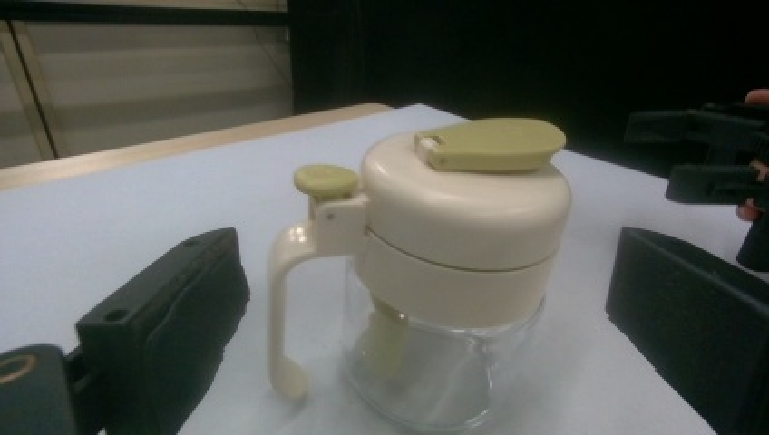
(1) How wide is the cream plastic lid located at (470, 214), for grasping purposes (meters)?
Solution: 0.068 m
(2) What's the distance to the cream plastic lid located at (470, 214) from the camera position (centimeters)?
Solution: 11.7 cm
